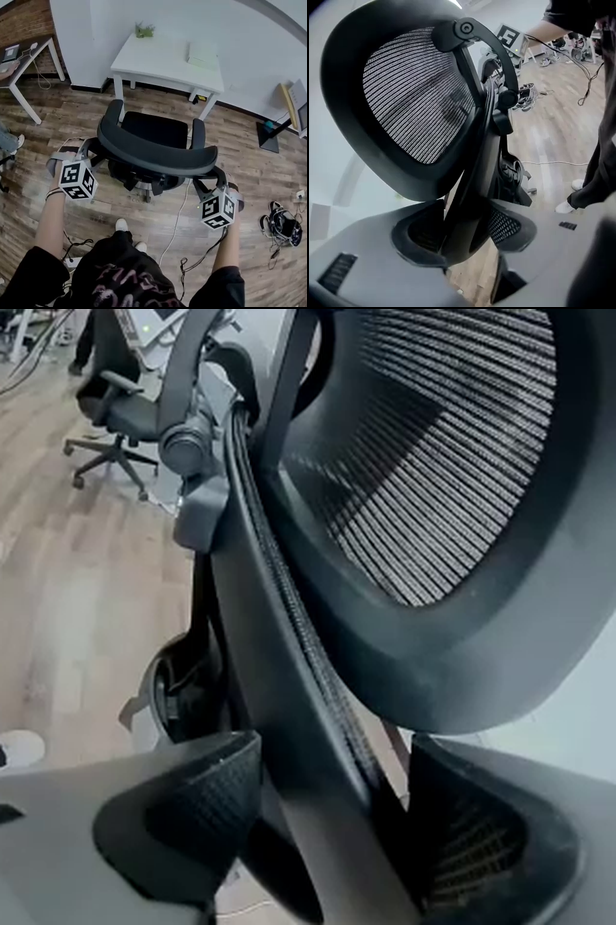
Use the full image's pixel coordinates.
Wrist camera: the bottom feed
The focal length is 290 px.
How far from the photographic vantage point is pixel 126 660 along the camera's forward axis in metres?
1.021

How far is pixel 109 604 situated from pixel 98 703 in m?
0.423

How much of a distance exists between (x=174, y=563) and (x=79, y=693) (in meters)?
0.789

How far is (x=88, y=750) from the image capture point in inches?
30.70

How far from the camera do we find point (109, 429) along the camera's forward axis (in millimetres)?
1254

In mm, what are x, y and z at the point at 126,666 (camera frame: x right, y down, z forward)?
(-668, 188, 1007)

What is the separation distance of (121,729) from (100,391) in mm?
1534

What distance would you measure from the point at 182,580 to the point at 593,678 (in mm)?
1855

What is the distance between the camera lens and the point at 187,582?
55.77 inches

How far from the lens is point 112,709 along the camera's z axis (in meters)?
0.896

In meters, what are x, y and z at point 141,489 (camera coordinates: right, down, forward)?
(-1.000, -0.731, 1.549)

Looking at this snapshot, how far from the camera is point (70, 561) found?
1.094m

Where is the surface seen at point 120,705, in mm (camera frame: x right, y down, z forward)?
(-640, 305, 917)

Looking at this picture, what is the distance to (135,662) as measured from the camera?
1.040m

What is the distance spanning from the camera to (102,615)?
1.059 metres

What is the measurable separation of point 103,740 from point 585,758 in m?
1.721

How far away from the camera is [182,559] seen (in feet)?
4.869

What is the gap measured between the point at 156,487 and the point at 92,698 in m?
1.321
